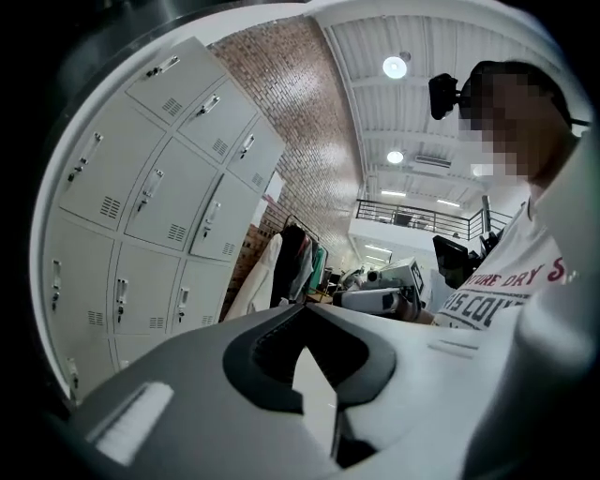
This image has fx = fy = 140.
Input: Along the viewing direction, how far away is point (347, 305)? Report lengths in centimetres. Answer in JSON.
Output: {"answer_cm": 15.1}
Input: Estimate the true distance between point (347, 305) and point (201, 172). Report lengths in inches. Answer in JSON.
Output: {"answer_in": 29.2}
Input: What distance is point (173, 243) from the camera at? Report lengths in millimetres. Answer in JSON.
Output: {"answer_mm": 499}
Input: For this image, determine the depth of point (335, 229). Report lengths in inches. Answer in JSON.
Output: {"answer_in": 146.0}
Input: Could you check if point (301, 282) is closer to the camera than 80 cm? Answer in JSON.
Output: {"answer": false}
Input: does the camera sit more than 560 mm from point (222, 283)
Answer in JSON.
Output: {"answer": true}
